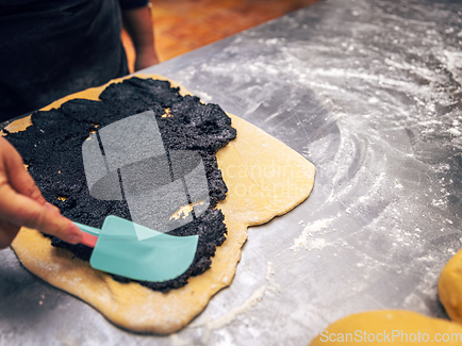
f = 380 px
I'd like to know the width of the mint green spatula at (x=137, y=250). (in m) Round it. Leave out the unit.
0.05
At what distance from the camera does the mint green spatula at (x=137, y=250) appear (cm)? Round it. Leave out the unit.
37
